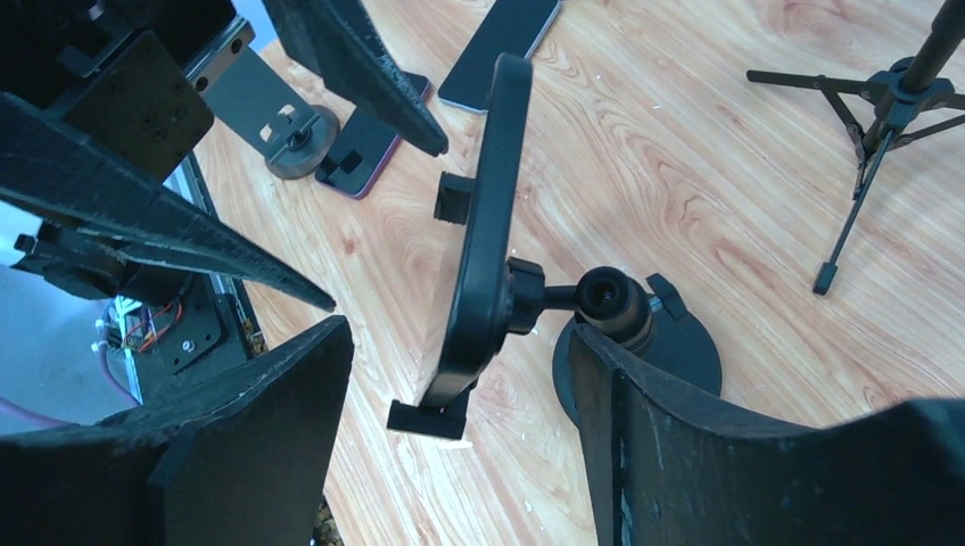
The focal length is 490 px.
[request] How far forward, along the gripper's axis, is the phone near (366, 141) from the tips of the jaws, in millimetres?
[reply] 336 mm
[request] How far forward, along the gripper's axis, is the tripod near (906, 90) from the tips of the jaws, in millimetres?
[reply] 180 mm
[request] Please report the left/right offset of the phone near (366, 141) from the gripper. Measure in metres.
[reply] 0.108 m left
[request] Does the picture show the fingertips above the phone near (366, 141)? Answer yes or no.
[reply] no
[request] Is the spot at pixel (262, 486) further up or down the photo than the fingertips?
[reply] down
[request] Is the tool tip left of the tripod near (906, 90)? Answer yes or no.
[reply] yes
